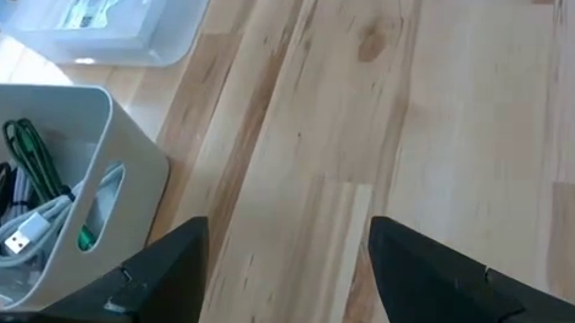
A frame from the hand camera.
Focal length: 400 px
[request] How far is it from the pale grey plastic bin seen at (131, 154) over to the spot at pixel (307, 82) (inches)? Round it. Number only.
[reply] 5
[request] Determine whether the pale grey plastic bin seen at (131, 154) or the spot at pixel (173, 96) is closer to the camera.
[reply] pale grey plastic bin seen at (131, 154)
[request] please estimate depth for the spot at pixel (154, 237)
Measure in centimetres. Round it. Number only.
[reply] 28
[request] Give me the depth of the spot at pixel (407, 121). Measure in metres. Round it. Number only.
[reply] 0.27
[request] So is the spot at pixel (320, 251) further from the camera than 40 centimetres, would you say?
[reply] no
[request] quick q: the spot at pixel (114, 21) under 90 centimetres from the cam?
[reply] yes
